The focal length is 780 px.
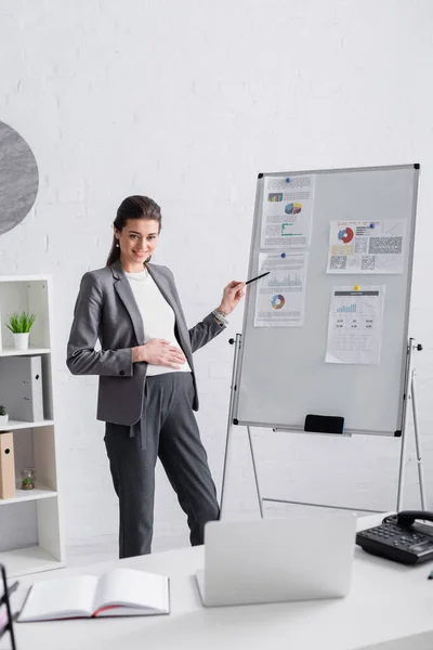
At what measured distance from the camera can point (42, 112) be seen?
3.38 m

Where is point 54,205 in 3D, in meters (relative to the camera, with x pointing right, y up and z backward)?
(-0.71, 0.53, -3.44)

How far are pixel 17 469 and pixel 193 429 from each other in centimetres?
112

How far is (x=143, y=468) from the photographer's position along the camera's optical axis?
2.67m

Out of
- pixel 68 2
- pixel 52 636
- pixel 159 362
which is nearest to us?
pixel 52 636

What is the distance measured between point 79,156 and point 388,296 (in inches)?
60.9

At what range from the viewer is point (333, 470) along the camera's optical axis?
3904 mm

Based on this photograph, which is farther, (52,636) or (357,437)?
(357,437)

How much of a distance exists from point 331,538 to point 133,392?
1346 millimetres

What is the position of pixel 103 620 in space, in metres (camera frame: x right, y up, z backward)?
(-0.20, -0.52, -1.37)

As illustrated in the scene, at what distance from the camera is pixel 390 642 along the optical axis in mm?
1296

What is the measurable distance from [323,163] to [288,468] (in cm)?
150

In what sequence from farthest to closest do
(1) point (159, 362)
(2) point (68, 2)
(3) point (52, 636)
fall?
(2) point (68, 2) > (1) point (159, 362) > (3) point (52, 636)

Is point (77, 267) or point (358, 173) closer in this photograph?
point (358, 173)

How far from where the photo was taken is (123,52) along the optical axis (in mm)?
3480

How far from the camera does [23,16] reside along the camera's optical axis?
3.31 metres

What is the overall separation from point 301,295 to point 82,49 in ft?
5.01

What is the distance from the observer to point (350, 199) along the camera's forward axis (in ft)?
9.30

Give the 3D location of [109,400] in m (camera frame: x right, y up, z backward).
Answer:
(-0.37, -0.26, -2.68)

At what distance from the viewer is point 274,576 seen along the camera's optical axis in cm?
141

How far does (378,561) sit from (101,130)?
2.45 m

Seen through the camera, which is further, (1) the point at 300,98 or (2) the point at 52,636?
(1) the point at 300,98

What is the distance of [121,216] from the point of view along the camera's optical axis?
2732 millimetres
